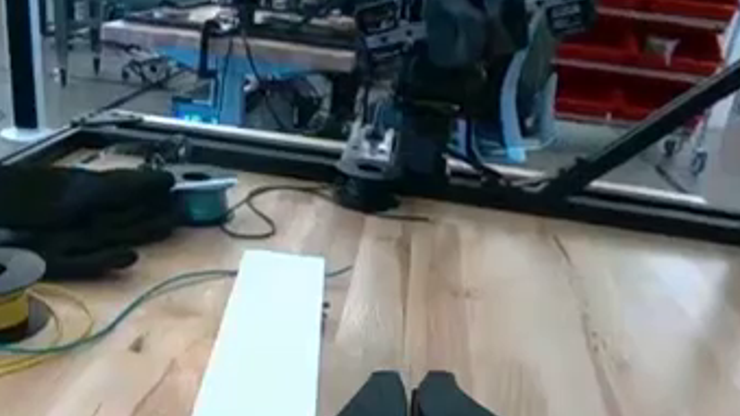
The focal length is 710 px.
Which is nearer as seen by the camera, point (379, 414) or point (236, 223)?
point (379, 414)

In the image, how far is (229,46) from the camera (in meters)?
2.071

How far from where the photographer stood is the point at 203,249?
21.75 inches

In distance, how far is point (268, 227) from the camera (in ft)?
2.010

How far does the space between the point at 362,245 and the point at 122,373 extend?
258 millimetres

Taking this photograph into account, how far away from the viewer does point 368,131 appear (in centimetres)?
74.3

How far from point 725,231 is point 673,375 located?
32.5 centimetres

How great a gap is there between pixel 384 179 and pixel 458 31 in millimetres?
198

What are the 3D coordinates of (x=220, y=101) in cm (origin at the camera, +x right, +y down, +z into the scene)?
(-44.9, -31.5, 214.4)

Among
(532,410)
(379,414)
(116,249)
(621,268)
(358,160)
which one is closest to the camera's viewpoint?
(379,414)

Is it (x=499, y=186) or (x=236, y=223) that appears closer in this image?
(x=236, y=223)

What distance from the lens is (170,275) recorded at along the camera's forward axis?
1.656 ft

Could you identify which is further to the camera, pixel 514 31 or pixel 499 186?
pixel 499 186

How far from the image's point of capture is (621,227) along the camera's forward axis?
72.0 cm

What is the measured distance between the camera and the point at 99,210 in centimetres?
52.8

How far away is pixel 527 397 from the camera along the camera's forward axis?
406mm

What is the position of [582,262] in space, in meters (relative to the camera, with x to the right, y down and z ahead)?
(0.183, 0.048, 0.615)

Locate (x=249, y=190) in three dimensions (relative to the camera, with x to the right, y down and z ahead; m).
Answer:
(-0.120, -0.016, 0.702)

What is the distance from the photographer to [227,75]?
2102 mm

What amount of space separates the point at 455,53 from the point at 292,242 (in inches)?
7.77

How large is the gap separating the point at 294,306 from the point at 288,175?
0.382 m

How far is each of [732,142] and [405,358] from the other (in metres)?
3.717

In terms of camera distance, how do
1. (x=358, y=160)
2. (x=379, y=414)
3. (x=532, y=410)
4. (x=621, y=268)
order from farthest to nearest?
(x=358, y=160)
(x=621, y=268)
(x=532, y=410)
(x=379, y=414)
